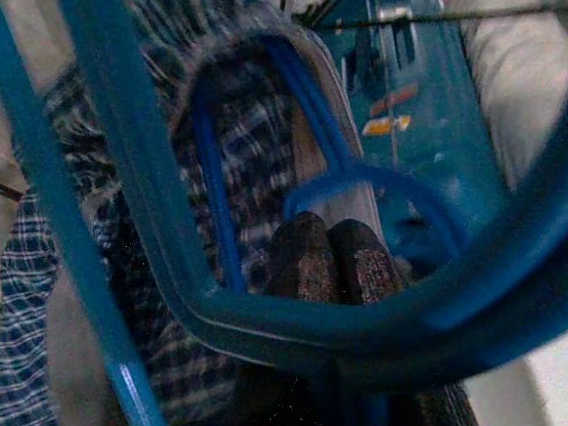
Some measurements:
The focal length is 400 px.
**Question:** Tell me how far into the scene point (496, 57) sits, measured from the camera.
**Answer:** 62.3 cm

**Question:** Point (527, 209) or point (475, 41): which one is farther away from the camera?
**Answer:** Point (475, 41)

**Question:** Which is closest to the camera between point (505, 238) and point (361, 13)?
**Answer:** Point (505, 238)

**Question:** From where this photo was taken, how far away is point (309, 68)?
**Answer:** 14.5 cm

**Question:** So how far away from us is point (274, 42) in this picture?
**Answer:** 13.8 cm

